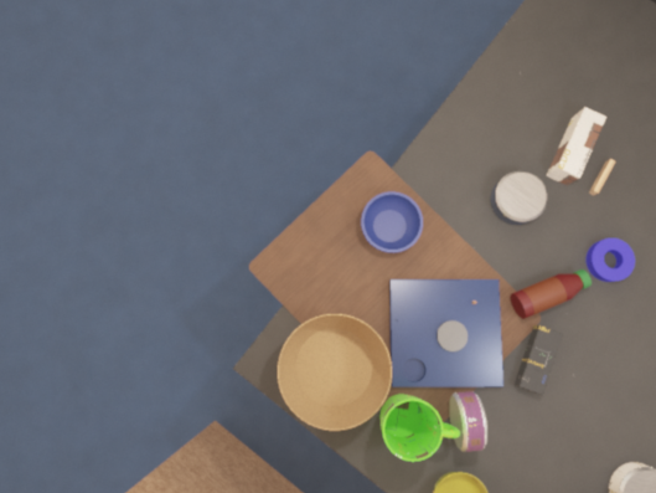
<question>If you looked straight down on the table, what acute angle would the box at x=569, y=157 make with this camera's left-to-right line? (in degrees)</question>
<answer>64</answer>
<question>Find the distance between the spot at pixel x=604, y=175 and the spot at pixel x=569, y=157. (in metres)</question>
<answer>0.081</answer>
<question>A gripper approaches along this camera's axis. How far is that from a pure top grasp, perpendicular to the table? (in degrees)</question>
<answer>10</answer>
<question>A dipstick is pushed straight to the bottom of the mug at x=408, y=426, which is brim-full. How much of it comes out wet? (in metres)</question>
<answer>0.107</answer>
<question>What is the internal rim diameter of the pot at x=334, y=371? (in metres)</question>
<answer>0.162</answer>
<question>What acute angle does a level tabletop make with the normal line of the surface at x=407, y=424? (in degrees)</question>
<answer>90</answer>
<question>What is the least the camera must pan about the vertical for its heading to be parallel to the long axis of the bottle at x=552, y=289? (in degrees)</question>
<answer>68</answer>
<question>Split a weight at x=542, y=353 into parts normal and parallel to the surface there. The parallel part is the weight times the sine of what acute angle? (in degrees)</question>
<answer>0</answer>
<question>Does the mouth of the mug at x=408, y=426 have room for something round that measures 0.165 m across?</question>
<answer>no</answer>
